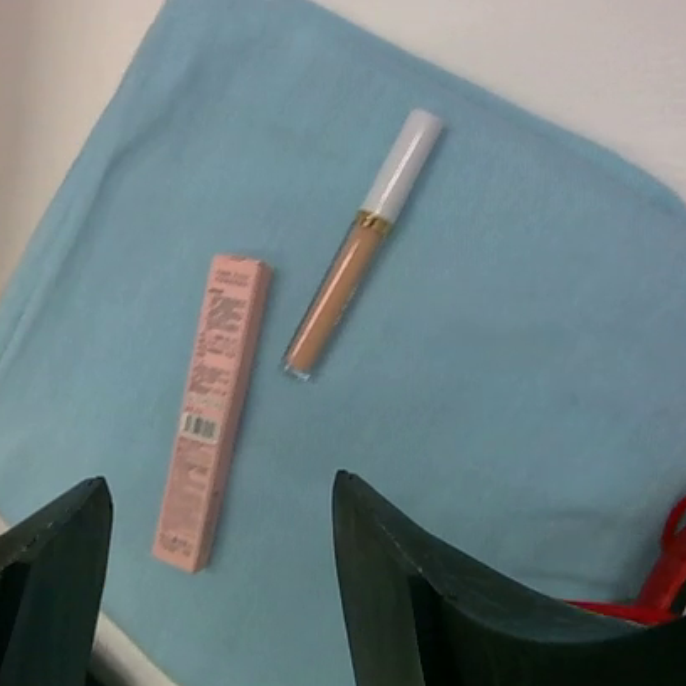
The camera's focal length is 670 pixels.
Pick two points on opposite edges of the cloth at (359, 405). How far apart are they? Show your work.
True size ≈ 28.3 cm
Opposite edges: (54, 200), (634, 591)
Size in pixels = sqrt((634 - 54)^2 + (591 - 200)^2) = 699 px
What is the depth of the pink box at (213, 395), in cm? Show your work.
True size ≈ 12.8 cm
Opposite edges: (177, 567), (243, 260)
Size in pixels = sqrt((243 - 177)^2 + (567 - 260)^2) = 314 px
Depth = focal length * true size / size in pixels = 670 * 12.8 / 314 = 27.3 cm
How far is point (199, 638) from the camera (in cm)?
28.5
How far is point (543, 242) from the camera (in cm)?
23.1
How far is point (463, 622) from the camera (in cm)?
6.9
